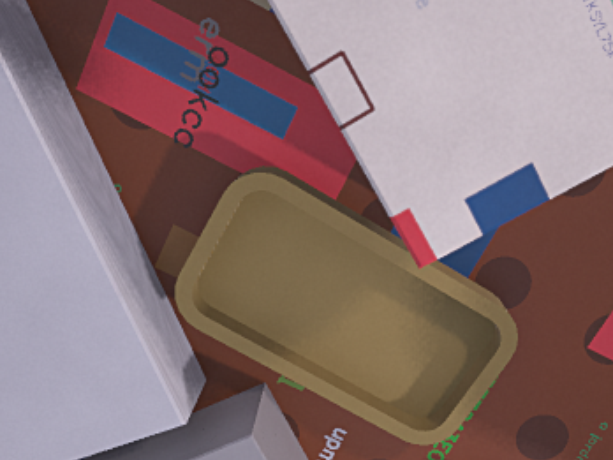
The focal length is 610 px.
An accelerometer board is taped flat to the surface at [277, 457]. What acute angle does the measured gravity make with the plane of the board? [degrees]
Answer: roughly 1 degree
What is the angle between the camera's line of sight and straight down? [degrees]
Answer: roughly 14 degrees
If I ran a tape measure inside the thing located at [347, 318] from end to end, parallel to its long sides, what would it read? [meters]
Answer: roughly 0.084 m
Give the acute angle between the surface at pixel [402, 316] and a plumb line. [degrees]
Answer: roughly 90 degrees
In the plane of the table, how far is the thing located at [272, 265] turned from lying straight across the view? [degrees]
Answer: roughly 30 degrees
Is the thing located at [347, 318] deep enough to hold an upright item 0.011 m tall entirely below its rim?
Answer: no
